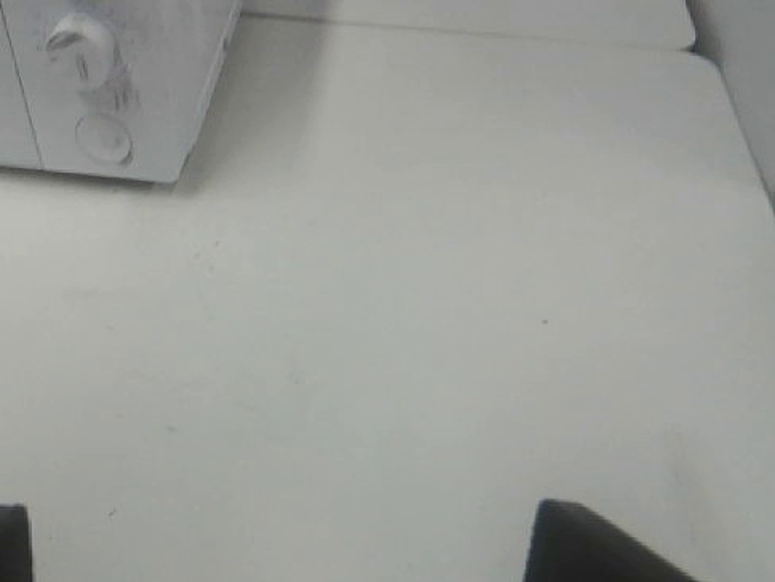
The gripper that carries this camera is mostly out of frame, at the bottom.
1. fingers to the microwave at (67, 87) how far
42.6 cm.
